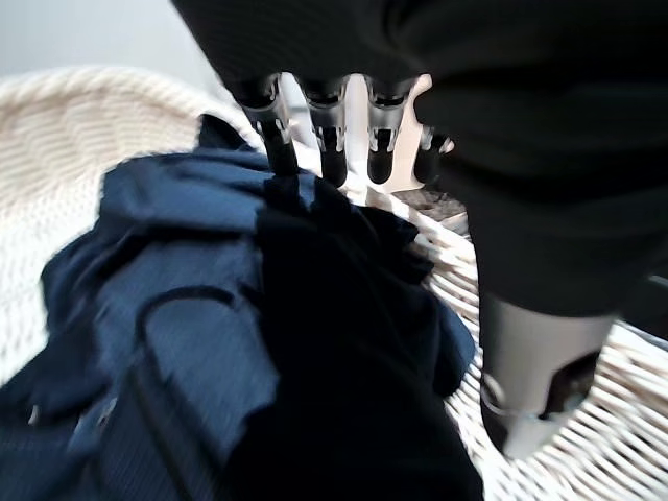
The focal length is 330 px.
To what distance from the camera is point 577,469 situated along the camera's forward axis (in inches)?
6.57

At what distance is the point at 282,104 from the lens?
0.411 feet

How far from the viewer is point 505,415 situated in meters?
0.077

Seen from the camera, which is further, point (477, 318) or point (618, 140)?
point (477, 318)

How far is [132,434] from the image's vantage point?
107 mm

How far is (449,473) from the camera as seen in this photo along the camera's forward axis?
10.0cm

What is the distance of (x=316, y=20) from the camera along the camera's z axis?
6.0cm

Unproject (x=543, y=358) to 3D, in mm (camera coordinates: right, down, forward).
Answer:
(39, 17, 63)

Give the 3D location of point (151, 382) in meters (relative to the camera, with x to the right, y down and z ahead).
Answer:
(-0.065, 0.039, 0.113)

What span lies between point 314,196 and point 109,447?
0.122m

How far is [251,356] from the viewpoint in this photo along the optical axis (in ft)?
0.383

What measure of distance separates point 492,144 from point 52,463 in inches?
6.52

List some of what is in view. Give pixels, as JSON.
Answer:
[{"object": "cloth", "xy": [210, 314]}]

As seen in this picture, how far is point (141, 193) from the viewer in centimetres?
15.8

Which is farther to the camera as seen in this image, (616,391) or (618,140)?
(616,391)

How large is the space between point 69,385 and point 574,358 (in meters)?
0.167

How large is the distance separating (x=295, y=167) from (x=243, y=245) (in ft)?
0.146

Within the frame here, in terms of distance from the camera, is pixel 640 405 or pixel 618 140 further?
pixel 640 405
